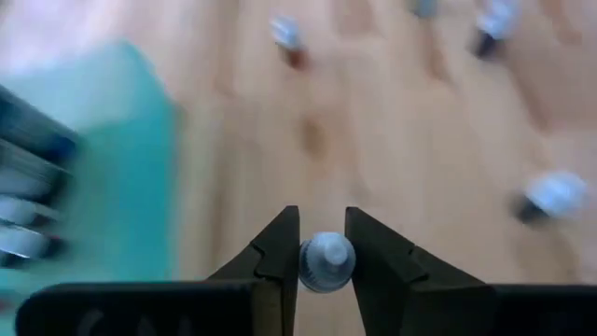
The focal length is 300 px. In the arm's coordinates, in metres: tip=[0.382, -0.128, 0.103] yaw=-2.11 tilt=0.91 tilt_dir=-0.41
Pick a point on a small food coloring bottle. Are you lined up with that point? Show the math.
Small food coloring bottle: pixel (326, 261)
Where the gripper would land if lowered straight down: (342, 279)
Error right in the picture: about 0.000 m
Error up in the picture: about -0.018 m, after correcting for the viewing angle (in raw pixels, the point is above the landing spot)
Picture right, in the arm's axes = (cos(yaw), sin(yaw)) = (cos(-2.11), sin(-2.11)) = (-0.513, -0.858)
Picture up, in the arm's axes = (-sin(yaw), cos(yaw)) = (0.858, -0.513)
Move = error right * picture right + error up * picture up = 0.000 * (-0.513, -0.858) + (-0.018) * (0.858, -0.513) = (-0.015, 0.009) m
New position = tip + move = (0.382, -0.128) + (-0.015, 0.009) = (0.367, -0.119) m
Length of the move = sqrt((-0.015)^2 + 0.009^2) = 0.017 m
Lined up (within 0.02 m)? 0.017 < 0.02, so yes
